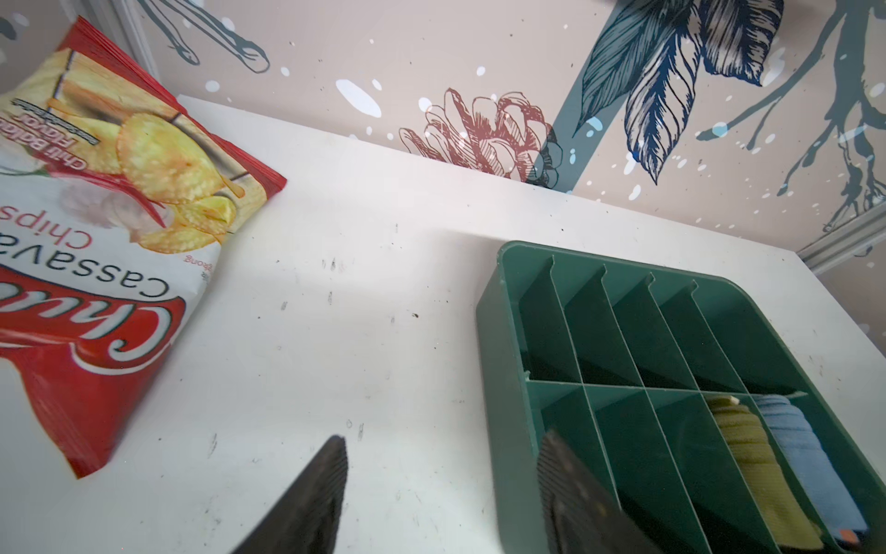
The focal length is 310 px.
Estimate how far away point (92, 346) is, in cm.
17.3
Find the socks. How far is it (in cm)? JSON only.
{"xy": [752, 460], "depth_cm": 23.7}
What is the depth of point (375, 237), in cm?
35.8
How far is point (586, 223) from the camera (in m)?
0.490
